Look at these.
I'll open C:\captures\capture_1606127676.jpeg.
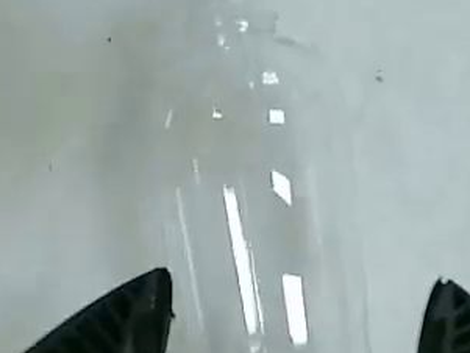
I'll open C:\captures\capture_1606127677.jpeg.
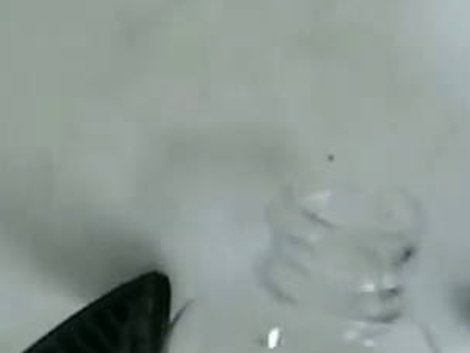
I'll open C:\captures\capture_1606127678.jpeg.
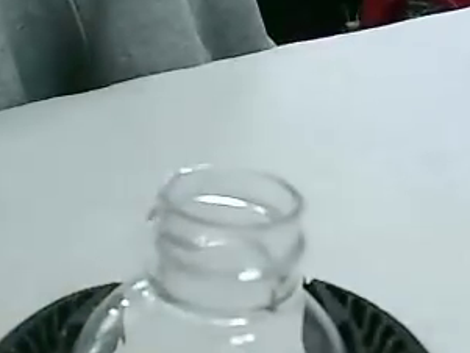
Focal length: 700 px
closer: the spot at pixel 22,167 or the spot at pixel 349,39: the spot at pixel 22,167
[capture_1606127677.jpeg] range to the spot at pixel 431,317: 134 mm
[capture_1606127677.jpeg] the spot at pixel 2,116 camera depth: 119 mm
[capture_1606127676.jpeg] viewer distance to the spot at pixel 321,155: 176 mm
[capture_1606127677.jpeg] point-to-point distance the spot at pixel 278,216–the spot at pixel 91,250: 35 mm
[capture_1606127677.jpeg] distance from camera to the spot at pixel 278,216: 126 mm
